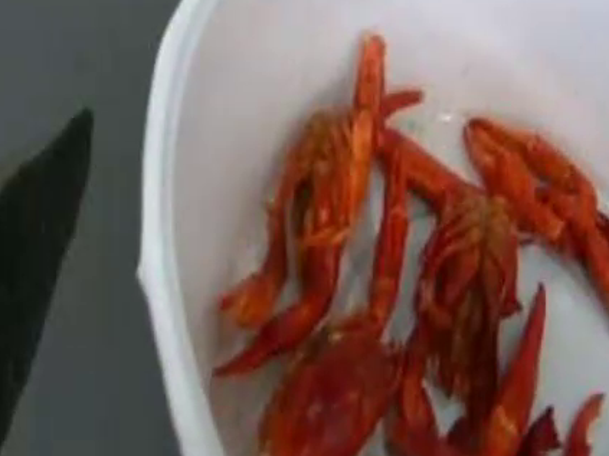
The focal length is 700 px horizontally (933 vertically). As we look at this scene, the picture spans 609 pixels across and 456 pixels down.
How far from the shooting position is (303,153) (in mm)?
244

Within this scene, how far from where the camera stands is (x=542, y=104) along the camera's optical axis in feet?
0.904

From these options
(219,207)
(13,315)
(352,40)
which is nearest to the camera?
(13,315)

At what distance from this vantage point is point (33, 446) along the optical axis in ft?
0.730

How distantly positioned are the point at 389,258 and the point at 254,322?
0.172 ft

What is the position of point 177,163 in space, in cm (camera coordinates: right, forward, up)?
(-3.0, 16.4, 1.2)

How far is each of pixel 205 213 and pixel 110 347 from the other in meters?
0.066

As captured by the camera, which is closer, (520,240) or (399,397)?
(399,397)

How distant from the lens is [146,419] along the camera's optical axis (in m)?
0.233

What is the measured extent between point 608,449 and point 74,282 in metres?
0.191

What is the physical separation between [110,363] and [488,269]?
129mm

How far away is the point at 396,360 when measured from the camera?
22.9cm

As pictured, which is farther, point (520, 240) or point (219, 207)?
point (520, 240)

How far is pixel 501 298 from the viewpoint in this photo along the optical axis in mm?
236

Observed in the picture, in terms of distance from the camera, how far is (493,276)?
0.232 meters

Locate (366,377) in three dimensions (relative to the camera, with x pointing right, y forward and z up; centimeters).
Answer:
(1.9, 21.8, -3.4)

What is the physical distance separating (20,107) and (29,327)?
18.8cm

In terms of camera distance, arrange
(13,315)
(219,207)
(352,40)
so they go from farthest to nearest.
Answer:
(352,40) → (219,207) → (13,315)

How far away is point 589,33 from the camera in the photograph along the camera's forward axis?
0.852 feet

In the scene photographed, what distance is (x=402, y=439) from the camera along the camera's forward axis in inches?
8.63

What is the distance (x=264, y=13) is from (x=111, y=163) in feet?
0.298

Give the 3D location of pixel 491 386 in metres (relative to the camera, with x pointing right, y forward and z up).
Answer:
(0.061, 0.233, -0.039)

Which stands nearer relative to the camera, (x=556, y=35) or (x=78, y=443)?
(x=78, y=443)
